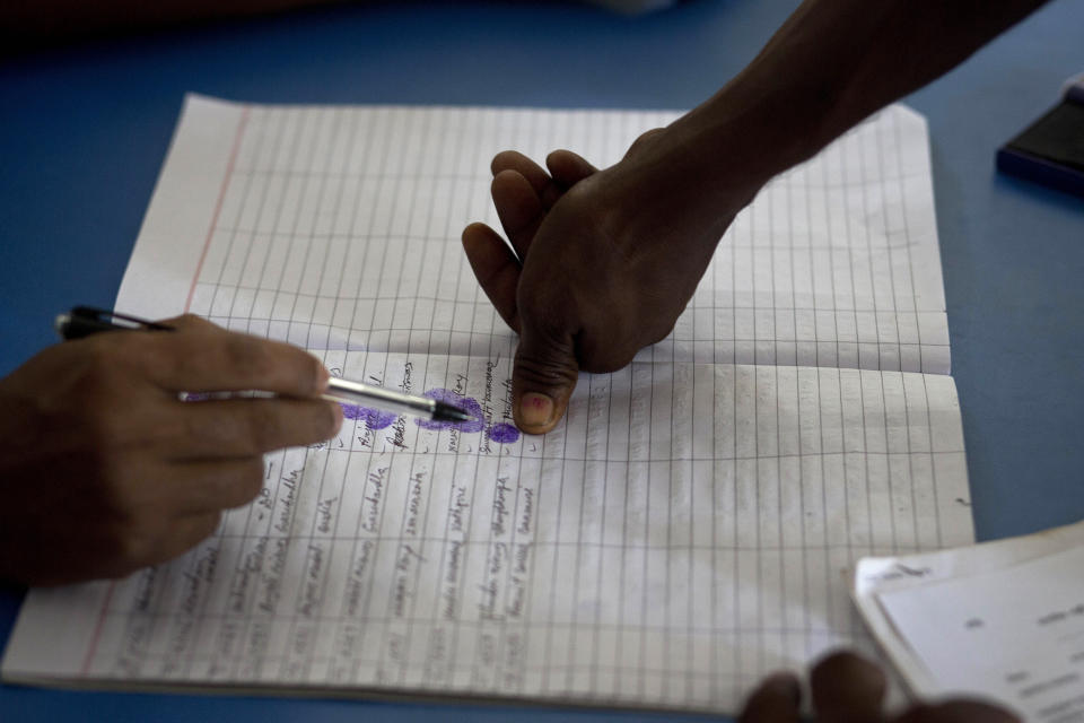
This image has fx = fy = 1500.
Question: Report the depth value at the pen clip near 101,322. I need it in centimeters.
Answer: 47.3 centimeters

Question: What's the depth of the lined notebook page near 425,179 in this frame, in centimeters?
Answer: 62.7 centimeters

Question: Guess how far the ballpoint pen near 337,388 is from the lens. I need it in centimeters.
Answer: 47.5 centimeters

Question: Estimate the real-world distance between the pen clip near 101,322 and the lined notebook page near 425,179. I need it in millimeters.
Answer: 189 millimeters

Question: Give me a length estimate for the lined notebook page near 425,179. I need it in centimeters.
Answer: 30.4 centimeters

